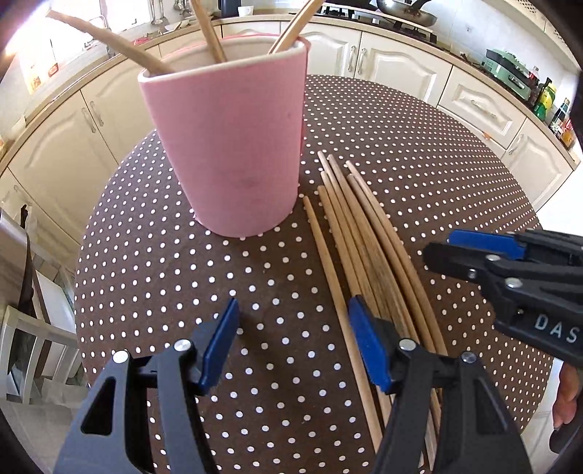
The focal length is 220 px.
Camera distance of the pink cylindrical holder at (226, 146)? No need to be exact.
Approx. 8 centimetres.
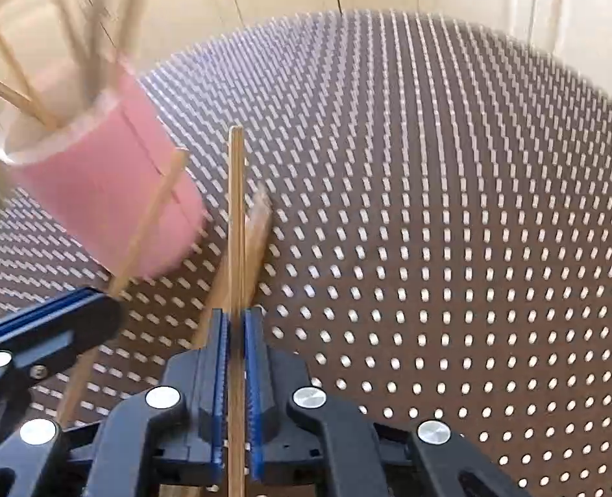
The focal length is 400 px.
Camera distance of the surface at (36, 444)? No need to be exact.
Approx. 6 centimetres.
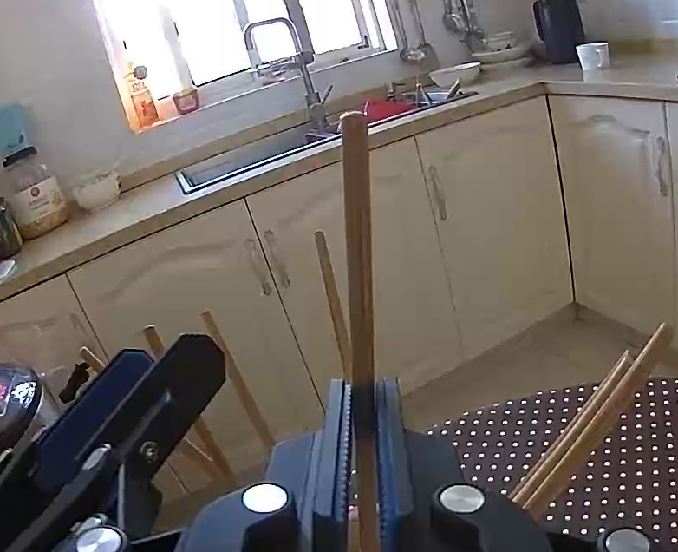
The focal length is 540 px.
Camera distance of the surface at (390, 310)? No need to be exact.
Approx. 133 centimetres.
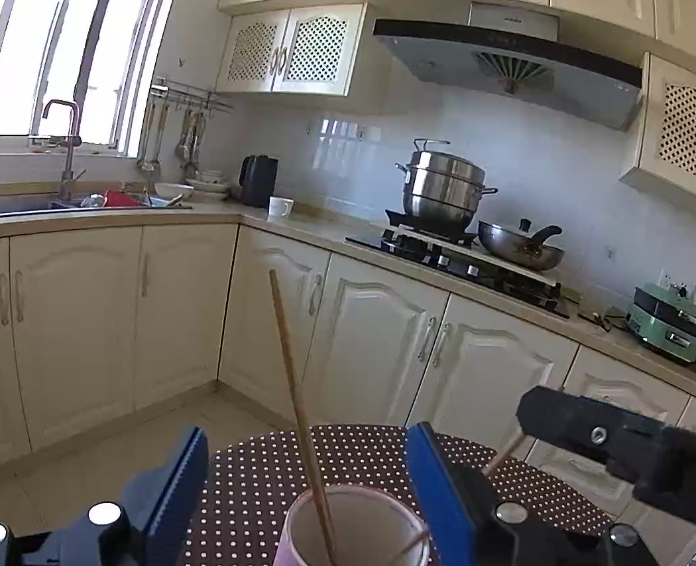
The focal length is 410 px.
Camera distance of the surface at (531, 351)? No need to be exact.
Approx. 106 centimetres.
